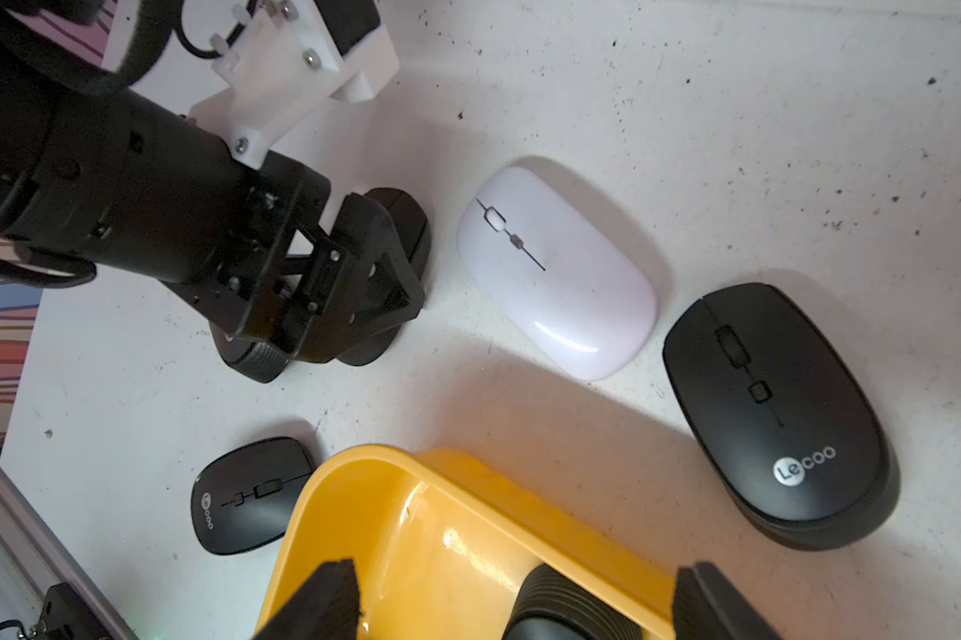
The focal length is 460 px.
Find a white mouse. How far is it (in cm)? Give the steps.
Location: (544, 263)
Endpoints: (475, 199), (636, 352)
Span in the image = √((636 - 475)² + (352 - 199)²) = 222 px
Physical span ≈ 10.9 cm
Distance = focal length × physical span / span in the image = 460 × 10.9 / 222 = 22.6 cm
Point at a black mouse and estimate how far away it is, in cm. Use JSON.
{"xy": [778, 411], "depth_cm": 17.0}
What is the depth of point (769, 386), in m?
0.17
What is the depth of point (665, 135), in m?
0.22
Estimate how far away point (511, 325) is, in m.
0.25
